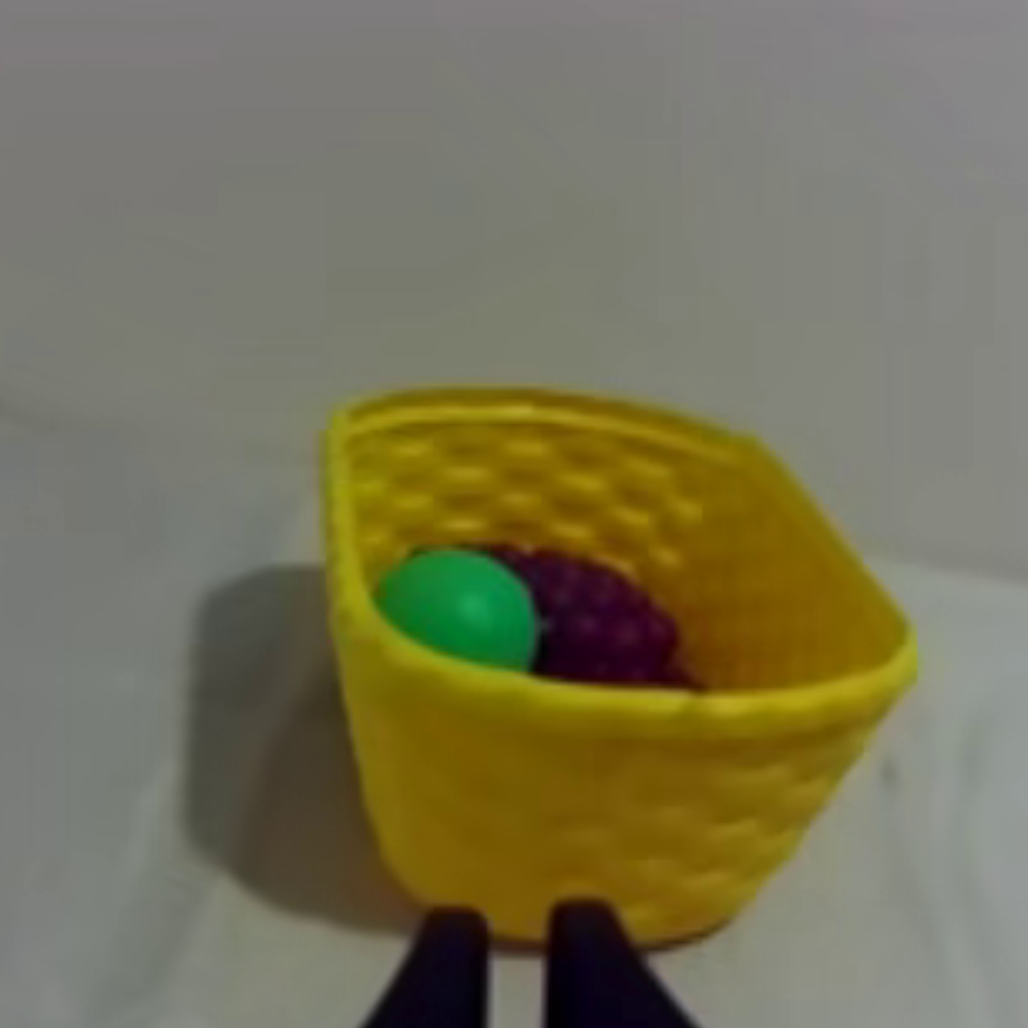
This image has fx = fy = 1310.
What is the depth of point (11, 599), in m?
0.57
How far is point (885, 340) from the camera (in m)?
0.69
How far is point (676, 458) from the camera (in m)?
0.56
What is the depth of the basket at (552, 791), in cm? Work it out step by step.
True size ~ 17.9 cm
Opposite edges: (340, 666), (915, 666)
Apparent size = 915 - 340 = 575 px
Distance from the camera = focal length * true size / apparent size = 1310 * 17.9 / 575 = 40.8 cm
